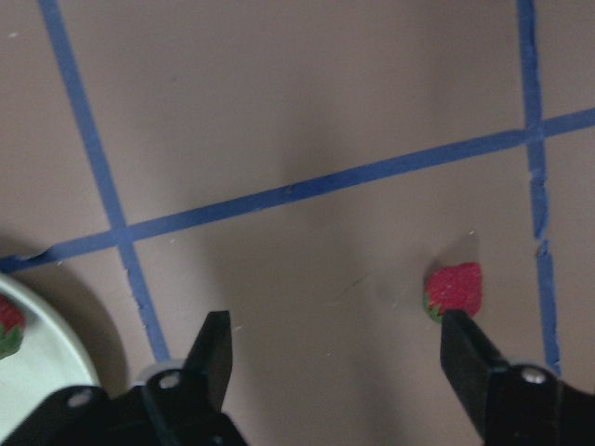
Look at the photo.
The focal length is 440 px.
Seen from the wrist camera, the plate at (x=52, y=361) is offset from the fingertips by seventeen centimetres to the left.
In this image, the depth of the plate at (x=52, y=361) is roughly twenty-six centimetres.
